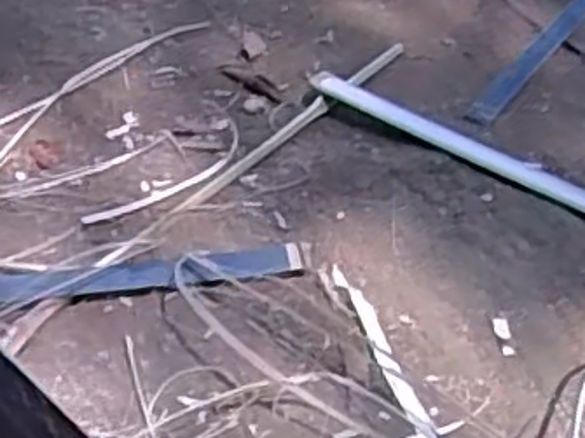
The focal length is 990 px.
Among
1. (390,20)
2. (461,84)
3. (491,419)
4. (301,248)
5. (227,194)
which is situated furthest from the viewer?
(390,20)

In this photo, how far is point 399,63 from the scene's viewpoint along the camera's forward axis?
1322 mm

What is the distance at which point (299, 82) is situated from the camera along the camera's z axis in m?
1.248

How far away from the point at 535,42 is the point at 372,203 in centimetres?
47.2

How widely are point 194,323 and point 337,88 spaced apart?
1.438ft

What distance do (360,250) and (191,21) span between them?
0.524m

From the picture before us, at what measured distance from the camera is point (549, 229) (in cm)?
104.1

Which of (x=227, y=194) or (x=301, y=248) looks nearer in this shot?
(x=301, y=248)

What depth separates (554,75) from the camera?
132.0 cm

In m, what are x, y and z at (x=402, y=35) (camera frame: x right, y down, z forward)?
(0.155, -0.259, 1.387)

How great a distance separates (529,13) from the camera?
1499mm

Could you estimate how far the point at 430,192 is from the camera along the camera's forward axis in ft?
3.493

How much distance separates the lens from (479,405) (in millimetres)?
856

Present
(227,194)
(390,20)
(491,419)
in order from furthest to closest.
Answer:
1. (390,20)
2. (227,194)
3. (491,419)

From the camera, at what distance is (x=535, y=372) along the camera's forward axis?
2.907 ft

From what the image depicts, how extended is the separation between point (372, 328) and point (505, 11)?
763 millimetres

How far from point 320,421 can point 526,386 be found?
196 mm

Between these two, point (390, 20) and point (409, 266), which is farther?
point (390, 20)

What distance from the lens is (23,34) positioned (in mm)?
1300

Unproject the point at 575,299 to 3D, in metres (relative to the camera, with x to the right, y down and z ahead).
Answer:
(0.276, 0.078, 0.966)

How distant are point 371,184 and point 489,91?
291mm

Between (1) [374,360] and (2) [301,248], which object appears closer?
(1) [374,360]

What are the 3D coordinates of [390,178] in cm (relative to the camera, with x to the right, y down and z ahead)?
(10.8, -4.4, 108.5)
